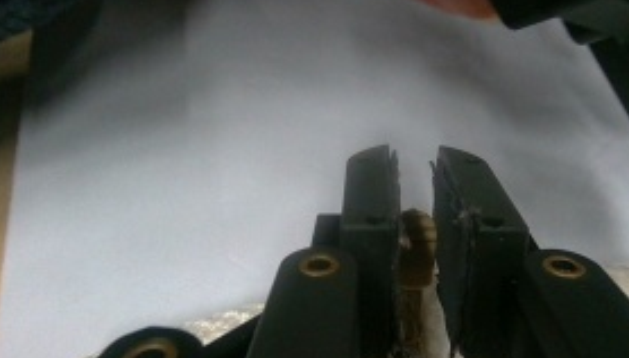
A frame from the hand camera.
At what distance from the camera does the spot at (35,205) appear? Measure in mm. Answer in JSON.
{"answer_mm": 140}
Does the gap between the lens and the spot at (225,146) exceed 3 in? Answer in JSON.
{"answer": true}
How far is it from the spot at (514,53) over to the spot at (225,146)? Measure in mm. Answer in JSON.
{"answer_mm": 90}
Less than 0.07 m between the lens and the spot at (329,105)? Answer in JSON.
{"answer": false}
